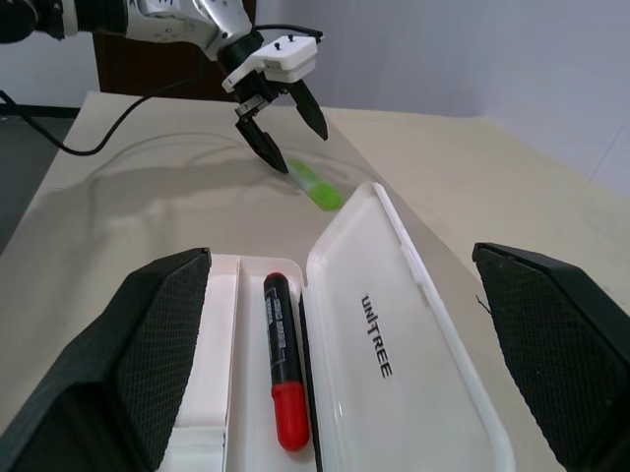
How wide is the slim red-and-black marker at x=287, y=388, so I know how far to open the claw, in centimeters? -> ~1.7 centimeters.
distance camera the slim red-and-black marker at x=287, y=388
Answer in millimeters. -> ~217 millimeters.
